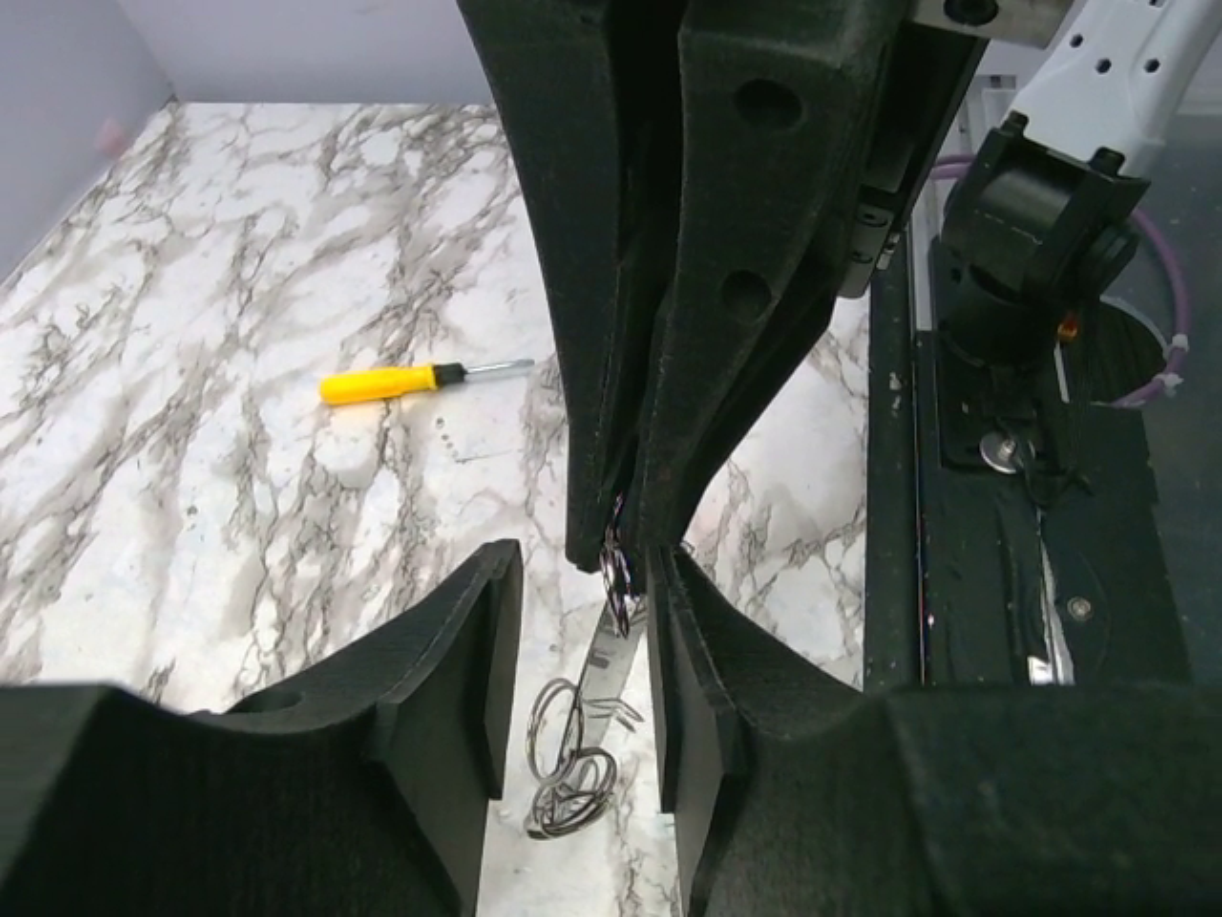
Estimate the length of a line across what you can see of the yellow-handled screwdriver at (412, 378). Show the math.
Physical size ≈ 14.4 cm
Edge pixels: (321, 392), (532, 362)
Size in the image = √((532 - 321)² + (392 - 362)²) = 213 px
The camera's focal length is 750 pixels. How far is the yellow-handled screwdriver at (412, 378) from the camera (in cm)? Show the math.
Distance = focal length × physical size / size in the image = 750 × 14.4 / 213 = 50.7 cm
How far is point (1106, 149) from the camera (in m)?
0.341
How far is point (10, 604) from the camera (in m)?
0.452
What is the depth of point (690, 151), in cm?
9.6
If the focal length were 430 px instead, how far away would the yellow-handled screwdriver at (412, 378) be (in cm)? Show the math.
Distance = focal length × physical size / size in the image = 430 × 14.4 / 213 = 29.1 cm
